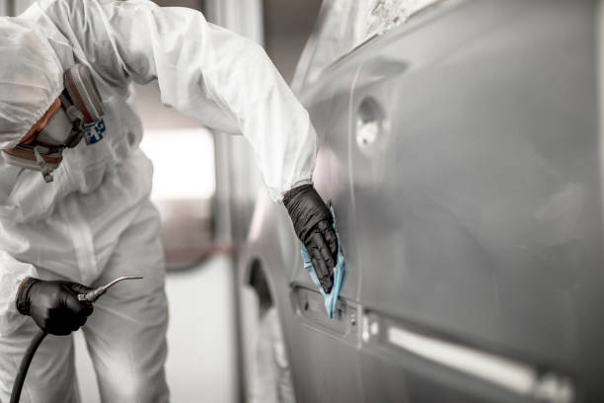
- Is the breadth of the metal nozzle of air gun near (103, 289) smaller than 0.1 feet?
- Yep.
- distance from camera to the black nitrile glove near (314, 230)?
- Approximately 4.5 feet.
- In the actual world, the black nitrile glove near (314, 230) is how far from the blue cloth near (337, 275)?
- Approximately 0.3 feet.
